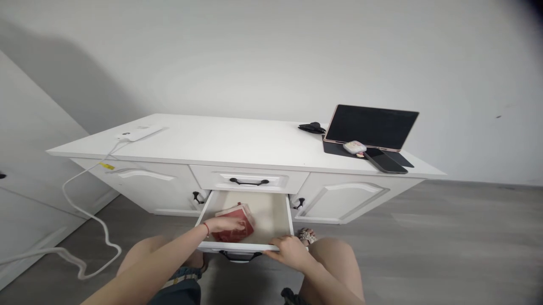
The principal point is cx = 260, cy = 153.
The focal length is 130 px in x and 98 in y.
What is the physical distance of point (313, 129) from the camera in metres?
0.61

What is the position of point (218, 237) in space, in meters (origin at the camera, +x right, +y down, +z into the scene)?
(-0.162, 0.430, 0.505)

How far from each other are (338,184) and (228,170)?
40.3cm

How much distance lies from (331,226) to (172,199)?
965 millimetres

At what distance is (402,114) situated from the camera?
17.80 inches

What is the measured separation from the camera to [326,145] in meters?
0.52

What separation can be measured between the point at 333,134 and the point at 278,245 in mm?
526

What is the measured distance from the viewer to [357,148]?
1.484 ft

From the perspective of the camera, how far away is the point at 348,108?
19.19 inches

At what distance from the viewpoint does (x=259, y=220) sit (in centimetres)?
58.1

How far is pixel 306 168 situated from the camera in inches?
15.80

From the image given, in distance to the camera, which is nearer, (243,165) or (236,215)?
(243,165)

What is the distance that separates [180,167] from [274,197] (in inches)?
19.55

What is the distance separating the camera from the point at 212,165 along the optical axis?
412 mm

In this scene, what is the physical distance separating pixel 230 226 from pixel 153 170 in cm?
36.2

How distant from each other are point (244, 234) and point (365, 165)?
1.839 ft

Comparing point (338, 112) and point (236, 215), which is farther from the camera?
point (236, 215)

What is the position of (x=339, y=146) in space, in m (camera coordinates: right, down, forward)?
(0.304, -0.032, 0.509)

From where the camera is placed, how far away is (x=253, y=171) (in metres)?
0.43

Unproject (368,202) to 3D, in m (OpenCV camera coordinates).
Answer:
(0.492, 0.300, 0.600)
